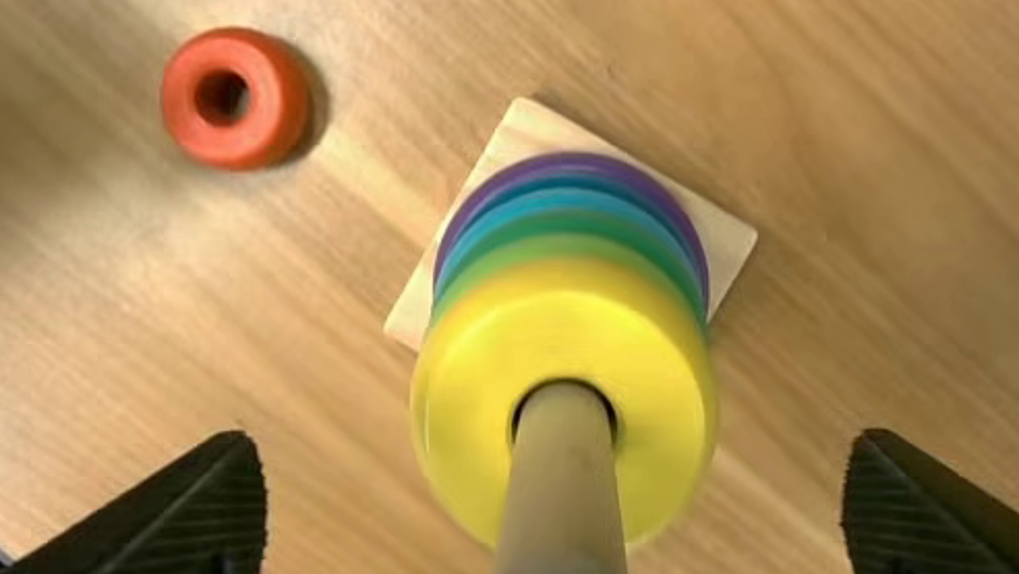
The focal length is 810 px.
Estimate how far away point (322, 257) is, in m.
0.262
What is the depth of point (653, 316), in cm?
13.5
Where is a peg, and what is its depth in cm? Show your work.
Location: (566, 531)
Edge pixels: (502, 528), (620, 528)
Size in the image = 620 - 502 = 118 px
Real size ≈ 1.5 cm
Depth = focal length · real size / size in the image = 810 · 1.5 / 118 = 10.3 cm
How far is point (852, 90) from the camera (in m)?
0.254
